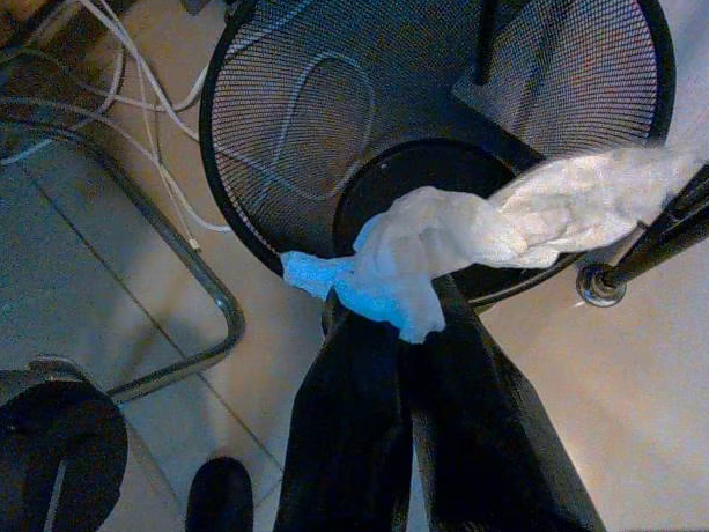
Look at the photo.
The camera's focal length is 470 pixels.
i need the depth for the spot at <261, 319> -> The depth is 54.0 cm.
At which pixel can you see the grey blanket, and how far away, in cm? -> I can't spot any grey blanket.
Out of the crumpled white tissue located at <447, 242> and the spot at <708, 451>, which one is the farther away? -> The spot at <708, 451> lies farther out.
